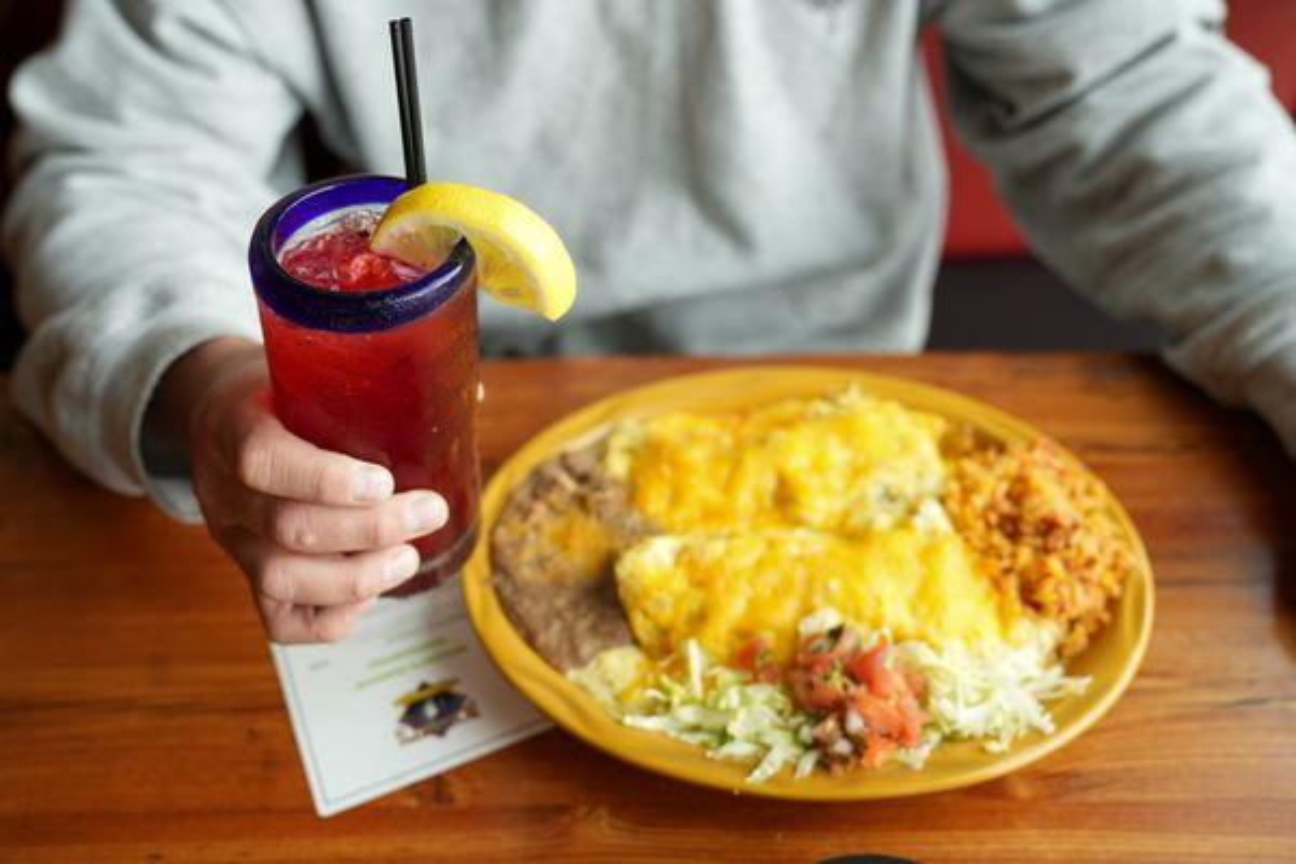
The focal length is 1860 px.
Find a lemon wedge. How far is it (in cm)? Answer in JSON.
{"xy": [493, 240], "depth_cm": 66.0}
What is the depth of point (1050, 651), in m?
0.812
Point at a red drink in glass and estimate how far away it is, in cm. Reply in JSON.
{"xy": [374, 351], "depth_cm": 66.7}
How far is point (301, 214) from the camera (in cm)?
66.8
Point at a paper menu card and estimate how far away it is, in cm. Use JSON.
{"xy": [398, 700], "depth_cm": 81.4}
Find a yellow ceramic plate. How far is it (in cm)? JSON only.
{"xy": [731, 776], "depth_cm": 74.4}
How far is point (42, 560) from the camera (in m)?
0.875
